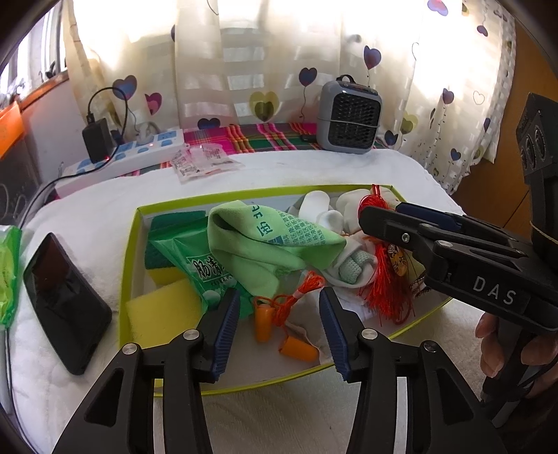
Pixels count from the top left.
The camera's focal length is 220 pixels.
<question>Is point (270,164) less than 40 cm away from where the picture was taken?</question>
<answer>Yes</answer>
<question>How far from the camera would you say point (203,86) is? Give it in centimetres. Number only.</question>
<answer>30.1</answer>
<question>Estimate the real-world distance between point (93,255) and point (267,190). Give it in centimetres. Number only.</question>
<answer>19.1</answer>
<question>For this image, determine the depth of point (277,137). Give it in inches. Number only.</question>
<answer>15.0</answer>
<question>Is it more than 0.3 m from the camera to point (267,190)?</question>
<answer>No</answer>
